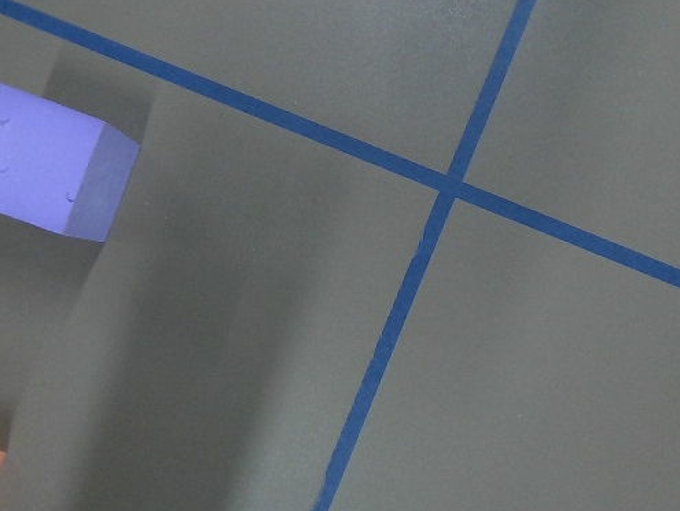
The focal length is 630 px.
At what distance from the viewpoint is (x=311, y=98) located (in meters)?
0.367

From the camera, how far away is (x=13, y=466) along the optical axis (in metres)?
0.359

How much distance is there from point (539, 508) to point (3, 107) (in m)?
0.357

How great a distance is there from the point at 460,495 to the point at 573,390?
8.8 cm

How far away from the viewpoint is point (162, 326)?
36.3 cm

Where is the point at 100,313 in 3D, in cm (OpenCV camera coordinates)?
(-13.7, 3.4, 36.2)

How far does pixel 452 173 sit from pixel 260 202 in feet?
0.369

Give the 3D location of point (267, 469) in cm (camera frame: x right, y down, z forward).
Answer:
(-4.1, 12.2, 36.2)

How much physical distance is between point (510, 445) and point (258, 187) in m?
0.206

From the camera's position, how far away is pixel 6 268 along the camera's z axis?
36.2cm

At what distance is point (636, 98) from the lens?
1.215 feet

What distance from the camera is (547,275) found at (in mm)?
367

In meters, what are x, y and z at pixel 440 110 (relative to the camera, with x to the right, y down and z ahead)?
(0.058, -0.084, 0.368)

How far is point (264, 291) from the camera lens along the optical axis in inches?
14.34

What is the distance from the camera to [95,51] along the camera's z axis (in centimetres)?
36.6

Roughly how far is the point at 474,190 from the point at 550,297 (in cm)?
7.5

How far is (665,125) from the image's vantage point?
0.370 meters

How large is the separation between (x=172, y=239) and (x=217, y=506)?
0.154 meters
